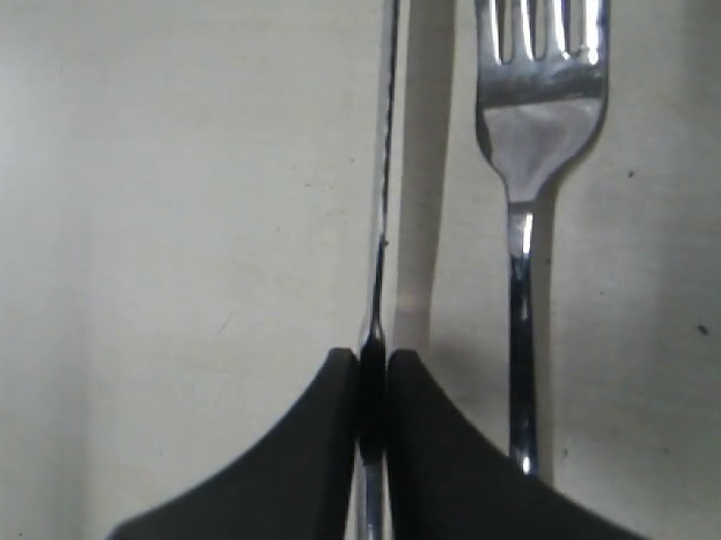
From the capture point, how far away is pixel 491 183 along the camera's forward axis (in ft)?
0.404

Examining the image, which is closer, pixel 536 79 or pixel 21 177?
pixel 536 79

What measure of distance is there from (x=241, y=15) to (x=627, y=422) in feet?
0.453

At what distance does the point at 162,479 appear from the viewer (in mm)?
188

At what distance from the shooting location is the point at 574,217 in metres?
0.115

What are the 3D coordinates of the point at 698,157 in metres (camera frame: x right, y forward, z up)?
(0.061, 0.103, 0.020)

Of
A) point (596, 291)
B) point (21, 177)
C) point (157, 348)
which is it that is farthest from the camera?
point (21, 177)

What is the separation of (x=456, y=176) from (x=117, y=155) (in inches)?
4.72

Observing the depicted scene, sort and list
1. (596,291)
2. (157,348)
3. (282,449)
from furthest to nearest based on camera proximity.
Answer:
(157,348)
(596,291)
(282,449)

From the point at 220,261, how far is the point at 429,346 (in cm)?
6.9

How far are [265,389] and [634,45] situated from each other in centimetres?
12.2

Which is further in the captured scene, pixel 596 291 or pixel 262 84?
pixel 262 84

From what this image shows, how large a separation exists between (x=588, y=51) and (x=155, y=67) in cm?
12.7

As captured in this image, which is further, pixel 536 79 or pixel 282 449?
pixel 536 79

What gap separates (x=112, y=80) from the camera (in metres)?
0.186

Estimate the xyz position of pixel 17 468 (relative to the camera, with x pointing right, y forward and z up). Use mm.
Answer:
(-138, 234, -80)

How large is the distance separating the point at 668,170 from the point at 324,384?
0.243 feet

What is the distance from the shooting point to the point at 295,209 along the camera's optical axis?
0.152 m

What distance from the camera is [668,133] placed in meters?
0.105

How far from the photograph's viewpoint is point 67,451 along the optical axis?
215mm

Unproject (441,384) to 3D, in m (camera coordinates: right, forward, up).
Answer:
(0.019, 0.134, -0.027)

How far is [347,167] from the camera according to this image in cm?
14.2

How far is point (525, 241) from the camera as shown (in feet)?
0.394
